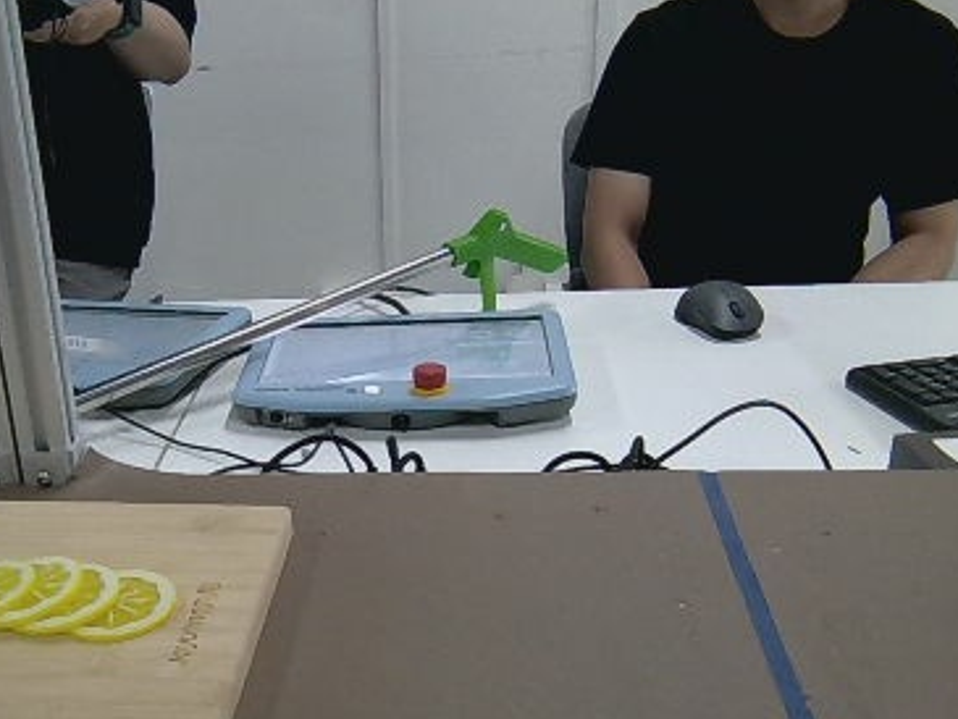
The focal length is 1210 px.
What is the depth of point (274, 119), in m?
2.49
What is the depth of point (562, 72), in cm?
240.2
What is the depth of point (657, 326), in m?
1.23
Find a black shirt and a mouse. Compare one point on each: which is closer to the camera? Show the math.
Black shirt: pixel (765, 135), depth ≈ 159.7 cm
Mouse: pixel (717, 305), depth ≈ 120.8 cm
Depths: 120.8 < 159.7
Closer to the camera: mouse
